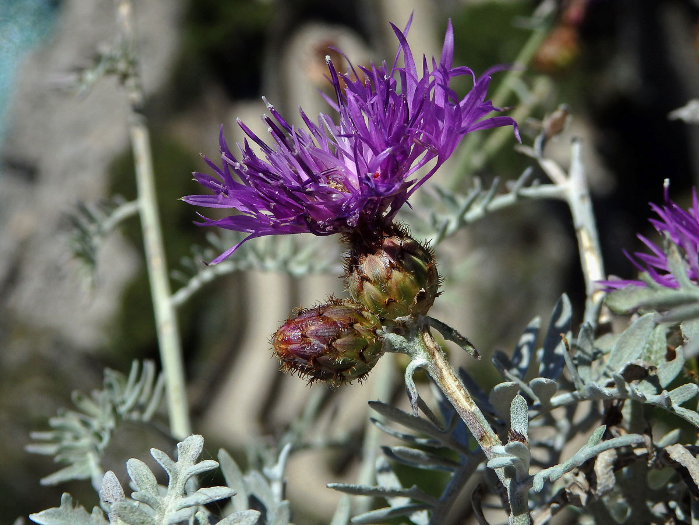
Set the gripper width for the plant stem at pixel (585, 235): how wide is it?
About 0.003 metres, judging by the image.
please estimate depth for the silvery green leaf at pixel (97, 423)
Close to 0.148 metres.
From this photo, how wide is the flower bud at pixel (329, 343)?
About 0.011 metres, judging by the image.
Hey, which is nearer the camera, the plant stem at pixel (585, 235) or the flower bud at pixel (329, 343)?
The flower bud is closer to the camera.
